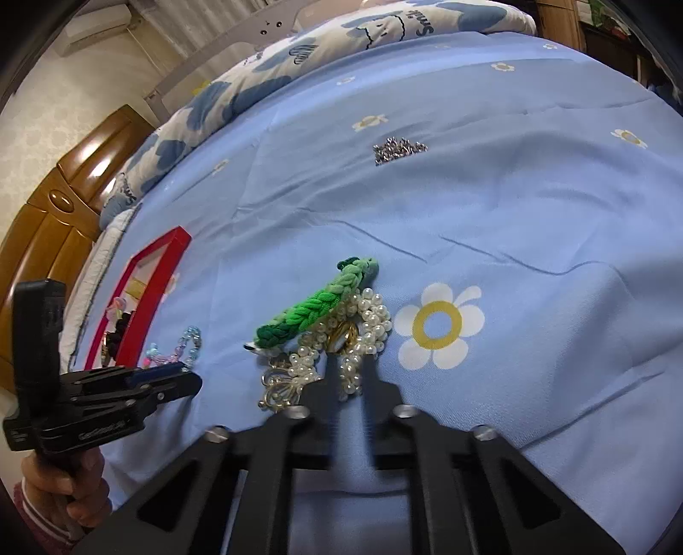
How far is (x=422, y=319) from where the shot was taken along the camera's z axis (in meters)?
0.130

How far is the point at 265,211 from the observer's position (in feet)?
0.880

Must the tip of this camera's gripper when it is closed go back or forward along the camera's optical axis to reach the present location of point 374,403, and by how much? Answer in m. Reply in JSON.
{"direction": "back", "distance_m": 0.049}

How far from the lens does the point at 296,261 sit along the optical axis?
19.8 cm

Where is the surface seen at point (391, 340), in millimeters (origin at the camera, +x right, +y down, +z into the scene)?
(23, 24, 132)

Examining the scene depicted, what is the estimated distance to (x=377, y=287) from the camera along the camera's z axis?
15.3 centimetres

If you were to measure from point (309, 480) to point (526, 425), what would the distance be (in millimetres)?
101

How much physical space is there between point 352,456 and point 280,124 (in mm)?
536

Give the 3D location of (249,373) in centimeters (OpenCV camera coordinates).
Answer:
(-6.5, 5.3, 16.1)

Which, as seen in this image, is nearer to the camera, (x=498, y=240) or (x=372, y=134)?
(x=498, y=240)

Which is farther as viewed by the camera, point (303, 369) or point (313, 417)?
point (303, 369)

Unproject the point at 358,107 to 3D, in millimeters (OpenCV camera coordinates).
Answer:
(18, -287, 333)

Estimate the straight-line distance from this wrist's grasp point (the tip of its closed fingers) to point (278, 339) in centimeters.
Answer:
4.0

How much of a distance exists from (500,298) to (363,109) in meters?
0.352

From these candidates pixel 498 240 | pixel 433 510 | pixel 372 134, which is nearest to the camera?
pixel 433 510

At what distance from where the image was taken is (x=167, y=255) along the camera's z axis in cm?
29.4

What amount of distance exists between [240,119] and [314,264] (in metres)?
0.785

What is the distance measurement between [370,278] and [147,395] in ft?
0.544

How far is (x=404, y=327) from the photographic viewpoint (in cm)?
13.3

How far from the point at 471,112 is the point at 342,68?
548 millimetres

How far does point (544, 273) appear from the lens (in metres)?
0.108

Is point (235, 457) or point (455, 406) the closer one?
point (235, 457)

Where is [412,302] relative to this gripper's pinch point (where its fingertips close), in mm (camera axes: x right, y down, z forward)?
(34, -32, 8)

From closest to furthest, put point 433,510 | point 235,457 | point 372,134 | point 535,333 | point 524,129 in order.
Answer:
point 433,510 → point 235,457 → point 535,333 → point 524,129 → point 372,134

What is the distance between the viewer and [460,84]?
273 mm

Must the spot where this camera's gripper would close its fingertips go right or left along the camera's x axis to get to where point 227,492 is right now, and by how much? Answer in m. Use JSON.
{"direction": "left", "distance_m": 0.033}

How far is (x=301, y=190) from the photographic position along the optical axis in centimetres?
26.0
